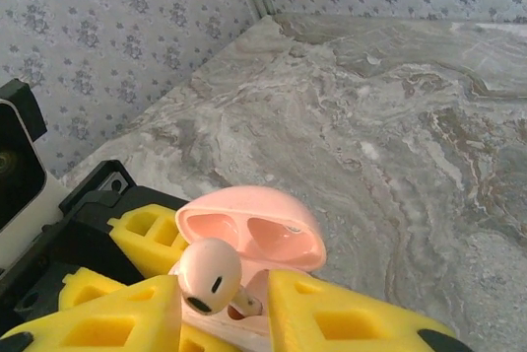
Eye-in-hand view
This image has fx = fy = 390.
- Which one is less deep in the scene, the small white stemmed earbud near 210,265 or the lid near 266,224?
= small white stemmed earbud
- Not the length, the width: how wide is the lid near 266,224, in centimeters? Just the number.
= 2.1
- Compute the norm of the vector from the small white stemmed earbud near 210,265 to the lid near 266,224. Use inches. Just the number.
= 1.1
